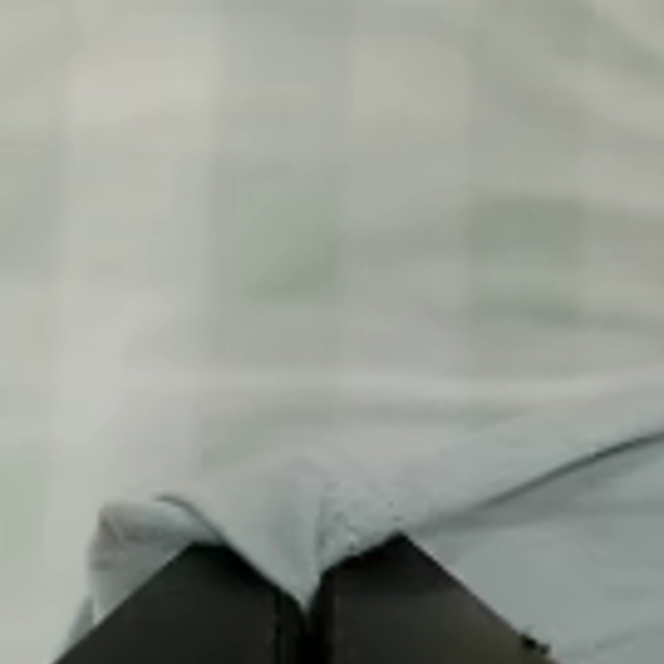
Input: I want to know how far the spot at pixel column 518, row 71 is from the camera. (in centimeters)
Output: 35.2 centimeters
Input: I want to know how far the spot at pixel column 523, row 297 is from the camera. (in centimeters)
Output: 34.7 centimeters
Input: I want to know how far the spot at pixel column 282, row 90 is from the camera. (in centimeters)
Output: 32.7 centimeters
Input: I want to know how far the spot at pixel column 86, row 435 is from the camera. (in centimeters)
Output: 30.2 centimeters
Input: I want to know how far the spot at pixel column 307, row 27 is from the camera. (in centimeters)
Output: 33.0 centimeters
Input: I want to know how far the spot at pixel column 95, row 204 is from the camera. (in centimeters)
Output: 30.7 centimeters
